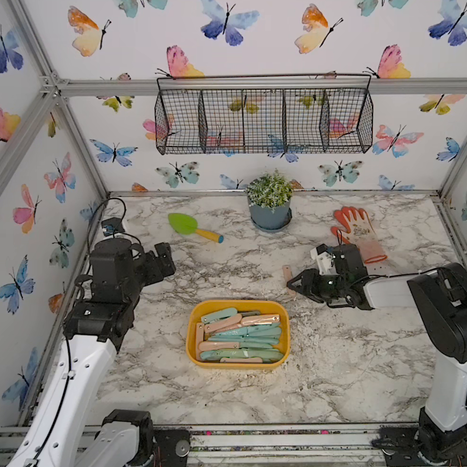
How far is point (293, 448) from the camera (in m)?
0.767
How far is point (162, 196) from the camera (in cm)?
124.5
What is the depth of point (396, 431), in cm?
76.9
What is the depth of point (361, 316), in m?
0.952
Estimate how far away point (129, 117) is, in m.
1.032
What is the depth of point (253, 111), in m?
0.991
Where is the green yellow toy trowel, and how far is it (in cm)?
(185, 223), 116.1 cm
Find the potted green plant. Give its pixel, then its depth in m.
(269, 194), 1.010 m
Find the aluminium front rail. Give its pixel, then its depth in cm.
(261, 447), 76.7 cm
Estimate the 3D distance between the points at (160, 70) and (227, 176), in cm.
40.7
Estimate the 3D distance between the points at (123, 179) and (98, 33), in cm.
47.8
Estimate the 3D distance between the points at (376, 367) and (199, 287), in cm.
50.1
